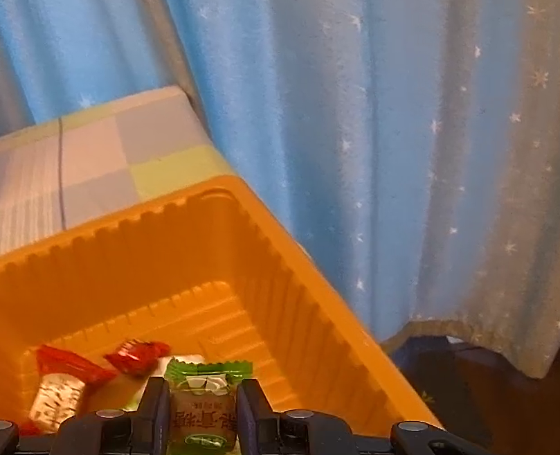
Input: Check: the green-wrapped sweet located at [203, 411] nearer than 3 in to camera?
Output: Nope.
Input: In this picture, how far from the camera is the spot at pixel [412, 200]?
Output: About 37.1 in.
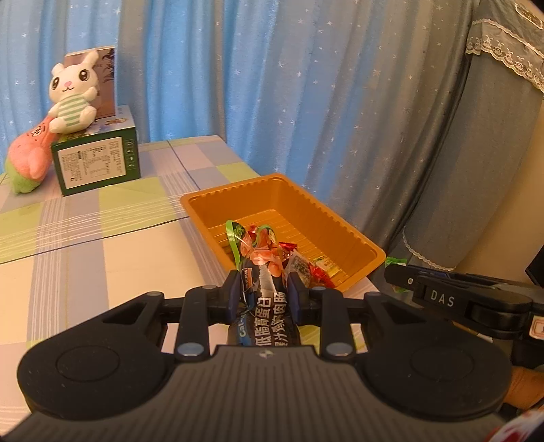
Input: Check: the checked table located at [101, 245] nearer than 7 in to camera?
Output: Nope.
Input: In this picture, how far from the camera is the green box located at [96, 163]?
Output: About 18.0 in.
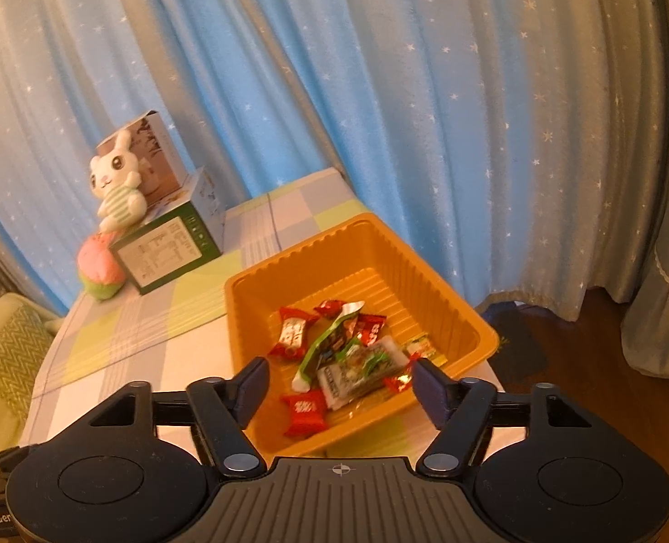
Input: Check: the spot at pixel [610, 296] nearer than 74 in to camera?
Output: Yep.
Input: In this picture, how far from the camera is the tray located at [268, 282]?
Output: About 17.3 in.
